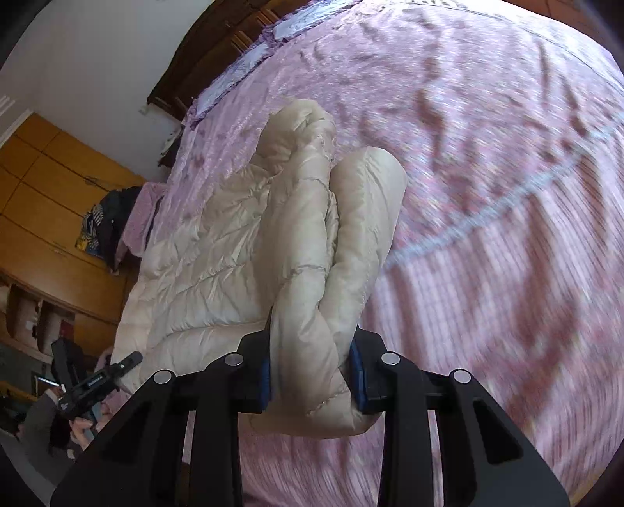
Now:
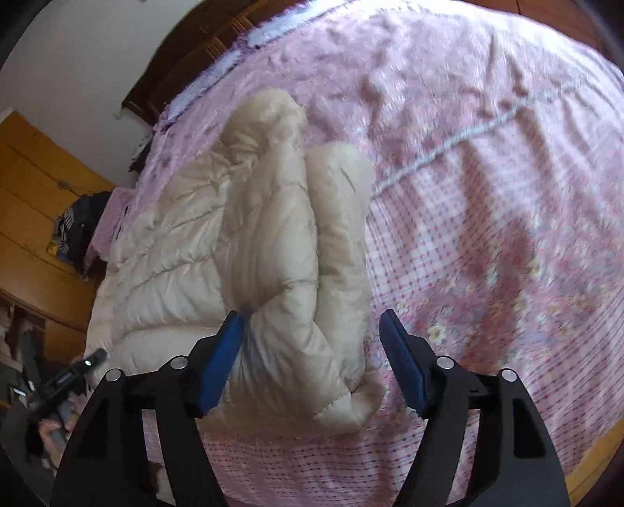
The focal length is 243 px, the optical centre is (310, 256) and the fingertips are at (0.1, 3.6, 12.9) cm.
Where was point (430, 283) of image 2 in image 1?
[488, 346]
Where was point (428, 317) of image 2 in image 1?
[481, 373]
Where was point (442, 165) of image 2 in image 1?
[510, 221]
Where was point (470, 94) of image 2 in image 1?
[532, 128]
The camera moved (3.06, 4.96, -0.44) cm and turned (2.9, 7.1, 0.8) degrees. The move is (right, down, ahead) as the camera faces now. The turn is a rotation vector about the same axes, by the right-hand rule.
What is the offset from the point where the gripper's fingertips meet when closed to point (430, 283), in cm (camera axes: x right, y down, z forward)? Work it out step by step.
Same point in image 1: (488, 346)
Lens distortion: too large to triangulate
Depth by eye: about 13.9 cm
Right of the camera: about 7.6 cm
Down from the camera: about 1.7 cm
From the fingertips = (right, down, depth) - fingertips = (7.6, 1.7, 13.9) - (0.1, 3.6, 12.9) = (7.5, -1.9, 1.0) cm
Between the fingers? no
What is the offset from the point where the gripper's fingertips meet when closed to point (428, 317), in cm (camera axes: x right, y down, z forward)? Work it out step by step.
Same point in image 1: (481, 373)
Lens distortion: too large to triangulate
Depth by eye: about 13.2 cm
Right of the camera: about 7.2 cm
Down from the camera: about 3.7 cm
From the fingertips = (right, down, depth) - fingertips = (7.2, 3.7, 13.2) - (0.1, 3.6, 12.9) = (7.1, 0.1, 0.3) cm
Between the fingers? no
